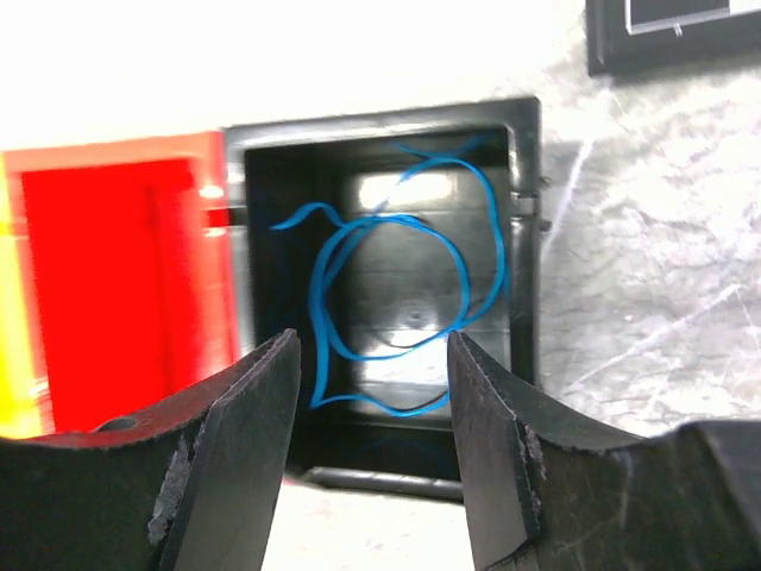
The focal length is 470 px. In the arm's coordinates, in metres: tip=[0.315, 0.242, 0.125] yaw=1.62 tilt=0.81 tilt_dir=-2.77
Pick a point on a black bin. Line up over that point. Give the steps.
Black bin: pixel (523, 238)
Spot straight below the gripper: (443, 297)
Gap right in the picture ≈ 0.044 m
Gap up in the picture ≈ 0.033 m
Picture right, in the arm's axes = (cos(yaw), sin(yaw)) = (cos(1.62), sin(1.62)) = (-0.049, 0.999)
Picture up, in the arm's axes = (-sin(yaw), cos(yaw)) = (-0.999, -0.049)
Move = gap right * picture right + gap up * picture up = 0.044 * (-0.049, 0.999) + 0.033 * (-0.999, -0.049) = (-0.035, 0.042) m
Target = tip + move = (0.315, 0.242) + (-0.035, 0.042) = (0.280, 0.284) m
Length of the move = sqrt((-0.035)^2 + 0.042^2) = 0.055 m
Lined up before the move (within 0.02 m)? 0.055 >= 0.02, so no
